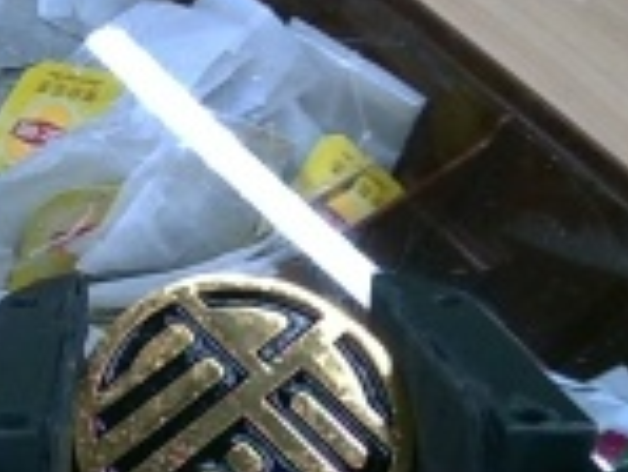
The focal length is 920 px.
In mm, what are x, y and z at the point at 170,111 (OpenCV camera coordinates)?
(-30, -26, 190)

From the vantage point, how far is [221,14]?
0.731 ft

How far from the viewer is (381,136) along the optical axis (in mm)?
228

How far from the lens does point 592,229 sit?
0.687 feet

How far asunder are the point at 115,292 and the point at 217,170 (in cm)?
3.8

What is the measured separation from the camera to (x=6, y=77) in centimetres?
20.8

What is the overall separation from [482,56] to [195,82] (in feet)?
0.208

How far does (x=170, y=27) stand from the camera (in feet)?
0.697

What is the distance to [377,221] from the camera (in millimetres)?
196

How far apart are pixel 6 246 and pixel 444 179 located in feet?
0.308

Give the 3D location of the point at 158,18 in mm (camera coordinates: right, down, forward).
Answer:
(-37, -51, 216)

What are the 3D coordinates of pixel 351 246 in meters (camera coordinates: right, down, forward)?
(0.007, 0.002, 0.197)

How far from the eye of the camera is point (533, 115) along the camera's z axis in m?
0.209

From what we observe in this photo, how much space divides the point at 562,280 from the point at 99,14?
0.419ft

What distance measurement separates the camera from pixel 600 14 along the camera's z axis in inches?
13.39

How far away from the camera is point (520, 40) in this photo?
32.3cm

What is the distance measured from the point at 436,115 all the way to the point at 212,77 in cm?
5.4
